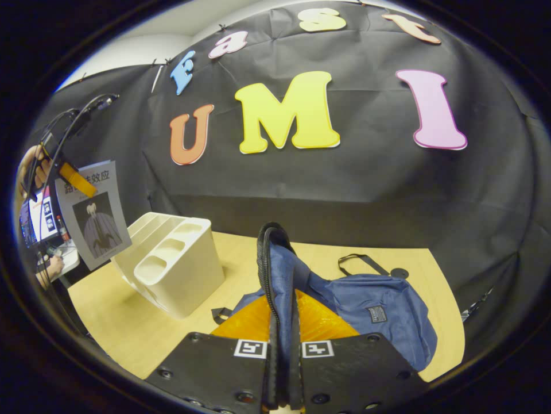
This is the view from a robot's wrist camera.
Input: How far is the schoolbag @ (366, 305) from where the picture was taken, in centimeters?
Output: Its depth is about 26.5 centimeters.
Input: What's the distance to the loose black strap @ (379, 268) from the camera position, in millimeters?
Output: The depth is 445 millimeters.
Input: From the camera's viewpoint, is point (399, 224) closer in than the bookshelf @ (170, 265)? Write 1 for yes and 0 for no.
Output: 0
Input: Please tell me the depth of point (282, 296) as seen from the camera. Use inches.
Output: 4.6 inches, roughly.
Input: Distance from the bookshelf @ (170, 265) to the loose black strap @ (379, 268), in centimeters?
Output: Somewhere around 52.9 centimeters.
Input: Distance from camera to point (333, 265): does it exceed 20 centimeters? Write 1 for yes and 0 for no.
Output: 1
